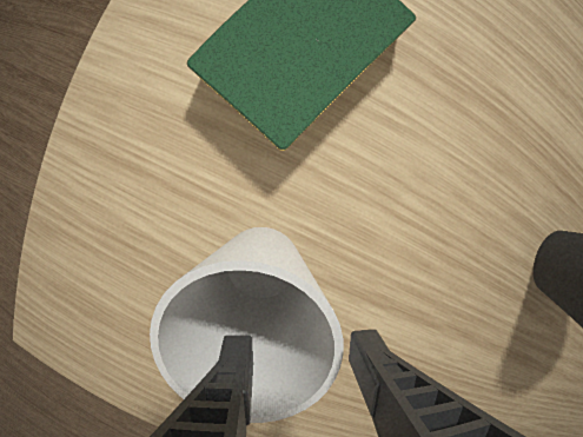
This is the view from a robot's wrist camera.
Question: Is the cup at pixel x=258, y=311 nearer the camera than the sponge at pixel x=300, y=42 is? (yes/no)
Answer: No.

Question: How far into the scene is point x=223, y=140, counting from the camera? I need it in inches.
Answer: 7.2 inches.

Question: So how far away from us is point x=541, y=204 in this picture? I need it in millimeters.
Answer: 196 millimeters.

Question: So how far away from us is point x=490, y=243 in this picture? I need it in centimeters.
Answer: 20.0 centimeters.

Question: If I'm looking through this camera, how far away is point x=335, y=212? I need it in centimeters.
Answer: 19.3 centimeters.

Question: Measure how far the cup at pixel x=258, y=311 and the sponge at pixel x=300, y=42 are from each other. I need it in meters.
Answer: 0.143 meters.

